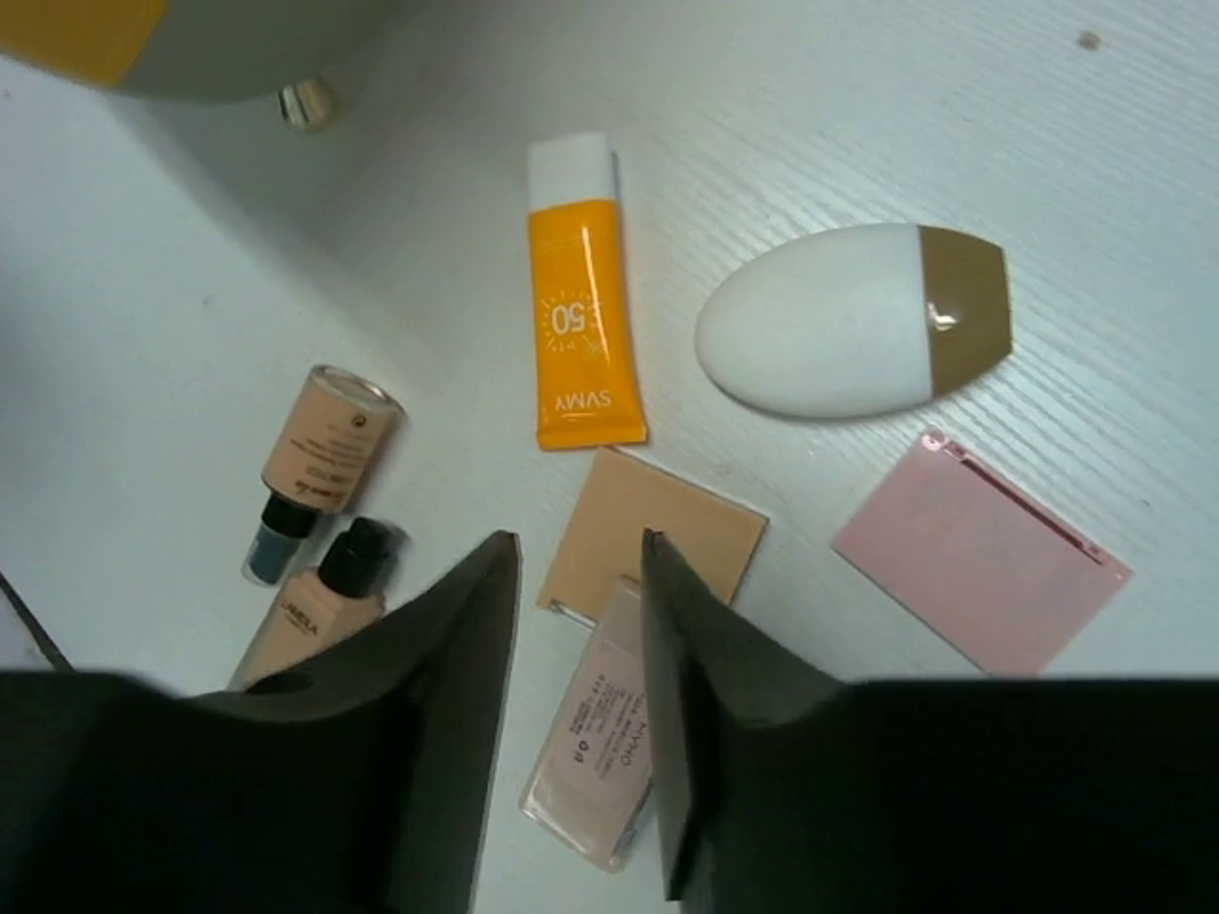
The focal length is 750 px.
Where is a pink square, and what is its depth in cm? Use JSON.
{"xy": [979, 560], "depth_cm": 23.6}
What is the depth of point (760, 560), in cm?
26.8
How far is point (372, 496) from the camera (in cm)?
32.6
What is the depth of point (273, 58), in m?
0.285
